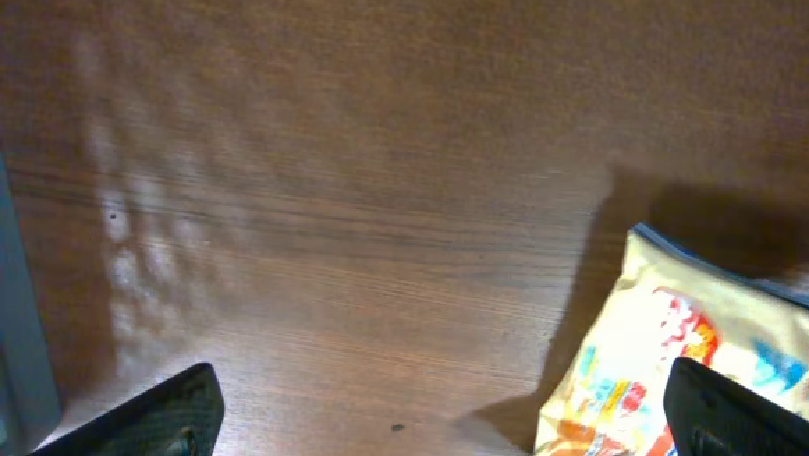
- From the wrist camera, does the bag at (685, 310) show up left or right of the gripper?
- Right
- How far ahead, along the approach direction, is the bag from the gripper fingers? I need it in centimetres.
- Around 9.9 cm
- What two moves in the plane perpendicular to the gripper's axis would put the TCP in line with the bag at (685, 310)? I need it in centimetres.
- Right 11.1 cm and down 5.4 cm
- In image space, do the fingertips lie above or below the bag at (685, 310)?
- Below
